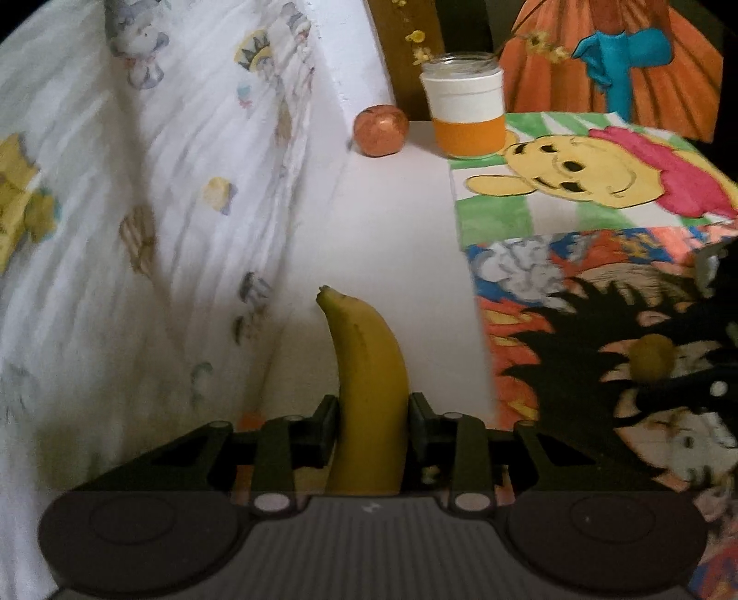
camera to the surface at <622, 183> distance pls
24.5 cm, roughly.
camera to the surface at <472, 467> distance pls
7.3 cm, roughly.
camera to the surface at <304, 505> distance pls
5.8 cm, roughly.
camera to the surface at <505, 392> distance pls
16.2 cm, roughly.
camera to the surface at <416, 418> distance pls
12.2 cm, roughly.
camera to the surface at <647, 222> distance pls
20.6 cm, roughly.
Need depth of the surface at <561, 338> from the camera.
I'd say 17.2 cm.
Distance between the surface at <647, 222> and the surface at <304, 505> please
About 30.5 cm, straight-line.
